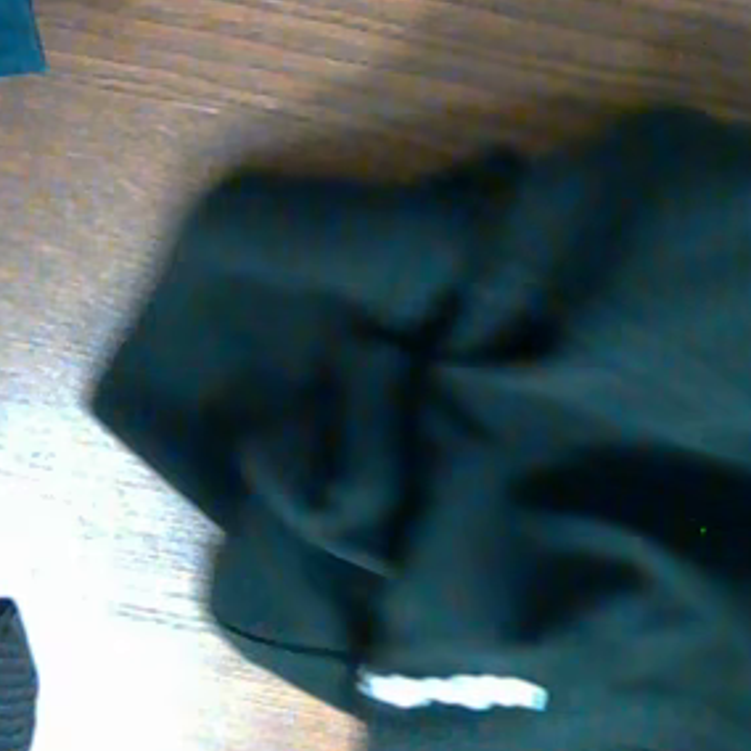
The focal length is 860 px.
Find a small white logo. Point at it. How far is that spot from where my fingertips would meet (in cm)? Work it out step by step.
Where the fingertips would meet: pixel (447, 642), depth ~ 9.5 cm
Small white logo: pixel (403, 691), depth ~ 25.1 cm
Ahead = object depth - fingertip depth = 25.1 - 9.5 = 15.6 cm
Right of the fingertips ~ -1.4 cm
Down from the fingertips ~ 7.0 cm
Total distance = sqrt(ahead**2 + right**2 + down**2) = sqrt(15.6**2 + (-1.4)**2 + 7.0**2) = 17.2 cm
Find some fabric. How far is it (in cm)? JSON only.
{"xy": [638, 392], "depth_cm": 21.3}
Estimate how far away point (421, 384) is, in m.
0.23
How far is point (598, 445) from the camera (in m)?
0.23
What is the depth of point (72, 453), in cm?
25.7
